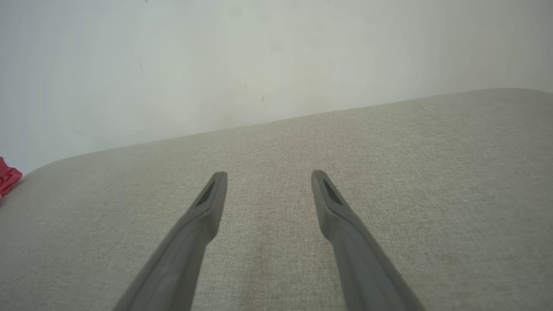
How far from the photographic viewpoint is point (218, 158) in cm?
28.3

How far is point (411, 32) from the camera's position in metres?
0.412

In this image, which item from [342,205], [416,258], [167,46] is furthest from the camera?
[167,46]

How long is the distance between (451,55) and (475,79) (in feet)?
0.269

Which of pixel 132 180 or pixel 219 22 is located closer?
pixel 132 180

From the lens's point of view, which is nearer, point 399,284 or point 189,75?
point 399,284

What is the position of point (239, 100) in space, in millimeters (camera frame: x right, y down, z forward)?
(-95, -178, 526)

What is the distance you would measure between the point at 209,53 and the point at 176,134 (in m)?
0.239

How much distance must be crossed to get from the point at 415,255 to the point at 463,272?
26 mm

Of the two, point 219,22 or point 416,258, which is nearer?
point 416,258

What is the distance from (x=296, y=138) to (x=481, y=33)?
0.457 metres

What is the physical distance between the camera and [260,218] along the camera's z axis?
182 mm

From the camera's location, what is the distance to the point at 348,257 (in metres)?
0.068

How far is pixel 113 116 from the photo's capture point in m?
0.585

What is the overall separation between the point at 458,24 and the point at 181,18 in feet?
1.838

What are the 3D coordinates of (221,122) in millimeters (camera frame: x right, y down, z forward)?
(-148, -134, 563)

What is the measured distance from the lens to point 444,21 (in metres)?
0.396

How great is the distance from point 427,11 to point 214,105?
0.489 metres

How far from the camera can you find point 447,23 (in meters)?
0.397

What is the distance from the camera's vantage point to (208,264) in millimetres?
158

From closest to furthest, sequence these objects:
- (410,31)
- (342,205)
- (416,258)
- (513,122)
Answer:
1. (342,205)
2. (416,258)
3. (513,122)
4. (410,31)

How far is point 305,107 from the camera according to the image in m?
0.519

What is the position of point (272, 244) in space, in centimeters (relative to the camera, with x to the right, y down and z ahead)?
(-0.4, 5.4, 15.9)
